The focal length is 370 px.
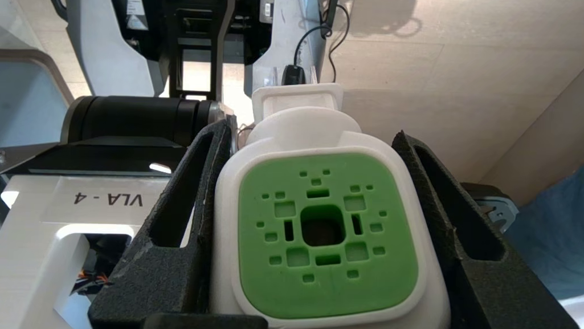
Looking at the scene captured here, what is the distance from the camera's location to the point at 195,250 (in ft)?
0.281

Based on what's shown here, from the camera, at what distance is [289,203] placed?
0.092m

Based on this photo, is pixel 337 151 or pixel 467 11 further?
pixel 467 11

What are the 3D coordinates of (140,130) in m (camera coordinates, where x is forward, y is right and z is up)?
(0.395, -0.166, 0.037)

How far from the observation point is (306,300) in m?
0.080

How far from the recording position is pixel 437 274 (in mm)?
86

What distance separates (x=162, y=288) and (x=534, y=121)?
1.550 meters

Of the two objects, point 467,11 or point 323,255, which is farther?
point 467,11

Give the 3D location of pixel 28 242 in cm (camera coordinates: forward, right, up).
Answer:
(29.1, -21.4, -6.3)

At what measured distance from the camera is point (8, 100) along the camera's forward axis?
36.63 inches

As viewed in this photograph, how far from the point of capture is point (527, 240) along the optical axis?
4.117ft

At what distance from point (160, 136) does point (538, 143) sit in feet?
4.583

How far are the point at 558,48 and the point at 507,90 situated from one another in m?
0.176

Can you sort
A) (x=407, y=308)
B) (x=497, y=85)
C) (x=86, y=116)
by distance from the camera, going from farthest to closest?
(x=497, y=85)
(x=86, y=116)
(x=407, y=308)

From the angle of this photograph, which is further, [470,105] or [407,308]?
[470,105]

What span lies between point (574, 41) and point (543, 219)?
0.546 m

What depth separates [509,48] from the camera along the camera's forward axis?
105.5 centimetres

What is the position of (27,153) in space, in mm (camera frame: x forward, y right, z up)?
(339, -252, 11)

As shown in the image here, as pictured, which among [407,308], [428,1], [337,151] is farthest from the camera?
[428,1]

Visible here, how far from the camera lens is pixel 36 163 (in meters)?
0.330

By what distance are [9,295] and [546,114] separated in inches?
60.09

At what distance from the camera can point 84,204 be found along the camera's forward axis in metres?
0.314

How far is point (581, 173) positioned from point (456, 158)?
17.66 inches
